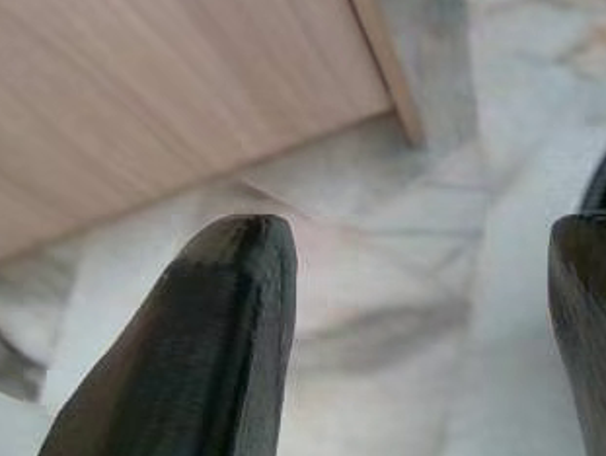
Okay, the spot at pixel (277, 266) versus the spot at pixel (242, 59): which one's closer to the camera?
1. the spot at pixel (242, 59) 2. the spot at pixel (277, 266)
2
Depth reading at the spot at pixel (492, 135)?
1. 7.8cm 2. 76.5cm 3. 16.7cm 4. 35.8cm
2
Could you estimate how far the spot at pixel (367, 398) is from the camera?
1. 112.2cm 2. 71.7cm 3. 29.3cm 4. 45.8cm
2
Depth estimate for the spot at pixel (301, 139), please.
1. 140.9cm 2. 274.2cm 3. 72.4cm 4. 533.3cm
3
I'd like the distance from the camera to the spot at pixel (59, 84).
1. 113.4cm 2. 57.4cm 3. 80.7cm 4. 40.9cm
2
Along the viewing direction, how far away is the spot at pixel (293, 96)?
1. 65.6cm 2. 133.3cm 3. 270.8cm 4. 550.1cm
1
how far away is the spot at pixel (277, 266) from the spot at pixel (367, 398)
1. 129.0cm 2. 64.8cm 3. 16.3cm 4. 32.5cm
2
